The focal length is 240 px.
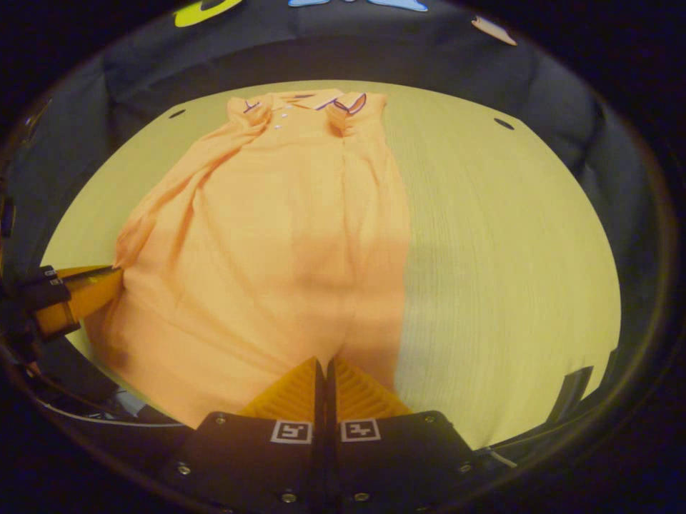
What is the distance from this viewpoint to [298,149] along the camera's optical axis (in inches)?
9.33

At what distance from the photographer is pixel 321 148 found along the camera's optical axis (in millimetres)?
238

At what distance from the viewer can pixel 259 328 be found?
0.145 meters

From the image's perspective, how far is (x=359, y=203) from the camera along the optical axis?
19.6cm

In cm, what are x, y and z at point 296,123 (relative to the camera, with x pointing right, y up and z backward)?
(-6.2, 22.0, -27.5)

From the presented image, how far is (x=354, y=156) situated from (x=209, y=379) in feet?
0.896

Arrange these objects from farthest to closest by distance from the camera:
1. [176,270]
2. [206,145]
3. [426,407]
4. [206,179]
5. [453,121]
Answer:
[453,121] → [206,145] → [206,179] → [176,270] → [426,407]

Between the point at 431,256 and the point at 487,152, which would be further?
the point at 487,152

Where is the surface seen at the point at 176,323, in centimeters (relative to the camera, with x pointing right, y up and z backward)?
(-13.2, -6.1, -14.1)

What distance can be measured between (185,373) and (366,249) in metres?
0.183

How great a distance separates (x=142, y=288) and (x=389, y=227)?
9.11 inches

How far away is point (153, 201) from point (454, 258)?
0.320 meters

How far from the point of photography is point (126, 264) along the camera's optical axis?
159 mm

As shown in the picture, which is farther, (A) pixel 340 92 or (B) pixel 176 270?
(A) pixel 340 92

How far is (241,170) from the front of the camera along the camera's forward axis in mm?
220

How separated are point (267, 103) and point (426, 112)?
0.293m

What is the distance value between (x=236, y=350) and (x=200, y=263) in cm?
8.8

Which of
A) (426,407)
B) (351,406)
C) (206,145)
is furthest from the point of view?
(206,145)

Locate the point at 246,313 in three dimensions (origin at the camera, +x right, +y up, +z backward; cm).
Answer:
(-6.9, -4.6, -14.9)

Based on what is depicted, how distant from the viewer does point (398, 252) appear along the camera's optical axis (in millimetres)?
174

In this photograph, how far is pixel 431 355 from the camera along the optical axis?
5.37 inches

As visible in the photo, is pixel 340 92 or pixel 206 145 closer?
pixel 206 145

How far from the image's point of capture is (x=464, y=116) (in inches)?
13.48
